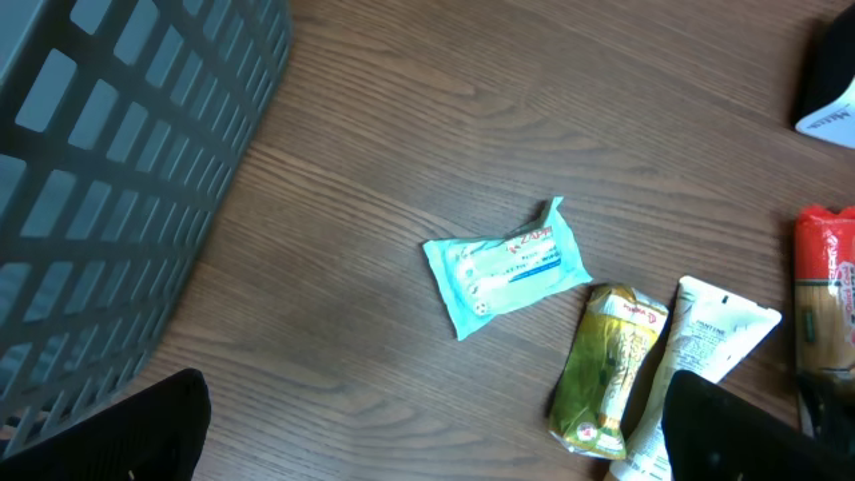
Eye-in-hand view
Centering the claw on the grey slatted basket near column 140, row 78 means moving it 5 inches left and 2 inches up.
Measured along the approach axis, the fingertips are short of the grey slatted basket by 5 inches.
The lateral offset of the teal packet from the gripper fingertips is 2 inches right.
To be level with the teal packet, the gripper must still advance 9 inches.
